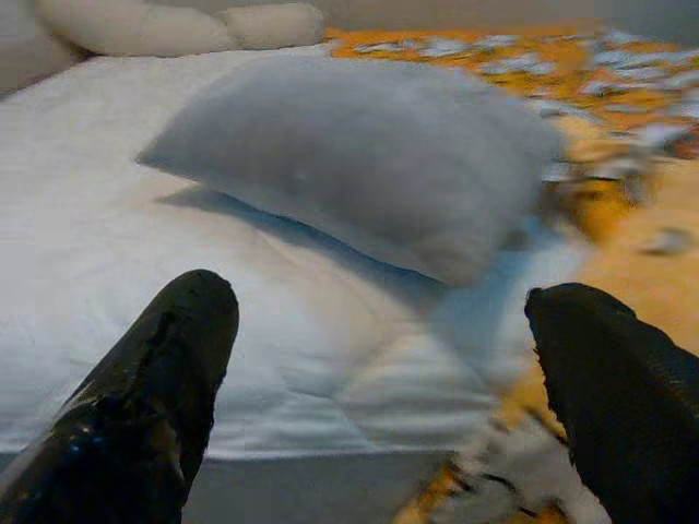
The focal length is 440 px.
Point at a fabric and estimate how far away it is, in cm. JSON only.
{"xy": [363, 357], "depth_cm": 38.0}
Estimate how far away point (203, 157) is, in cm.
46.6
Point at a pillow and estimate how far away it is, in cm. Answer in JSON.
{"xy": [409, 161], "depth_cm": 34.8}
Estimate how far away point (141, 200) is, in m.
0.55
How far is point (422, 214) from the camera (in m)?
0.33
